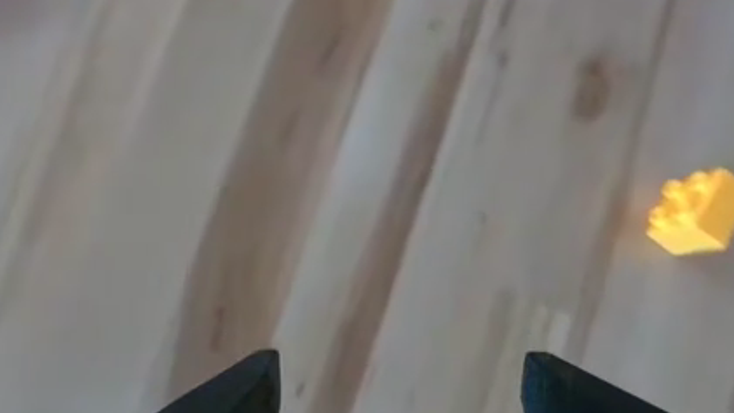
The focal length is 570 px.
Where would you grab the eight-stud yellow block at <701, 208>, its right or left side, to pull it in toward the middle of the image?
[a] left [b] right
[a] left
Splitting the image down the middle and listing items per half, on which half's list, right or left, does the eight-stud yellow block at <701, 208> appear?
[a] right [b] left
[a] right
